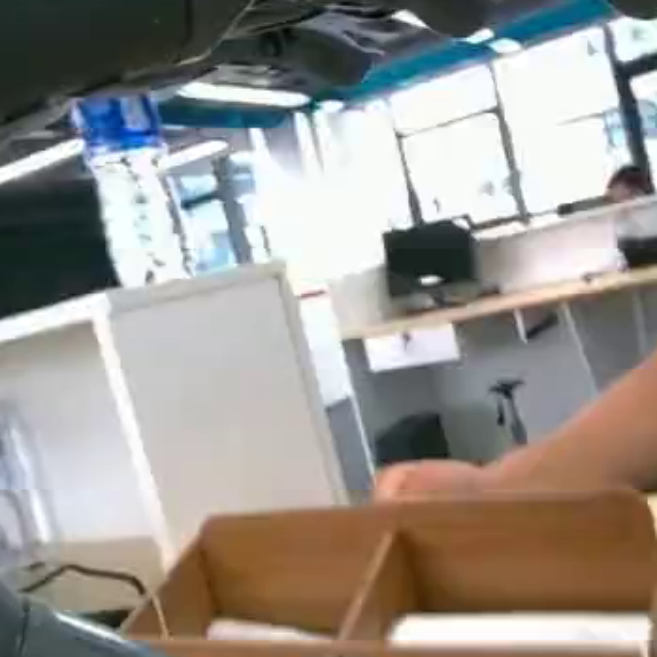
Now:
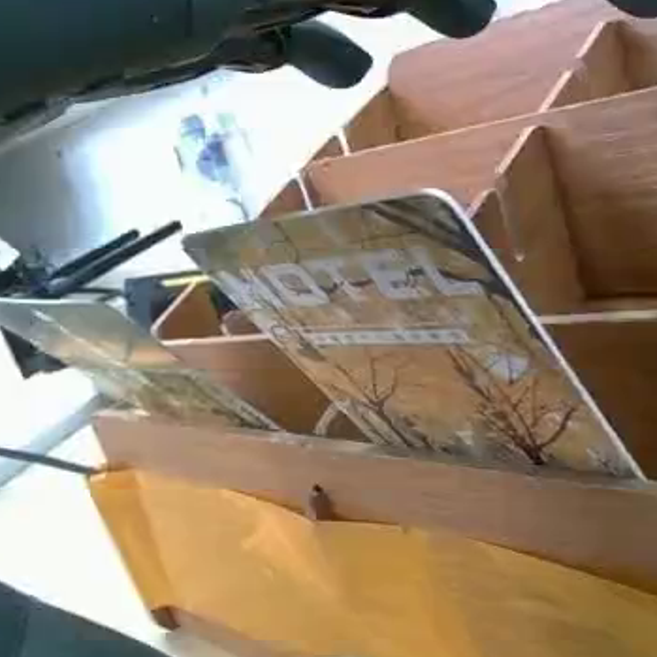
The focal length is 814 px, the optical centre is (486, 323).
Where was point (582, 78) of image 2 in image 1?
[374, 598]
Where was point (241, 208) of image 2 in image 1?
[15, 501]
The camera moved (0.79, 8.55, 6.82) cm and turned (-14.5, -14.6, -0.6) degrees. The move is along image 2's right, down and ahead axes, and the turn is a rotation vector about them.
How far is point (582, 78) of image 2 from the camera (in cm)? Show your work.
Match in image 1: (374, 598)
Lens distortion: small
Without the rotation = (374, 598) rotated by (14.5, 14.6, 0.6) degrees = (582, 381)
Shift in y = 381 - 78 = 303 px
Pixels from centre = 381 - 323 = 58 px
Depth = (focal length * move down - pixels from centre * move ahead) / shift = (814 * 8.55 - 58 * 6.82) / 303 = (6959.7 - 395.56) / 303 = 6564.14 / 303 = 21.7 cm
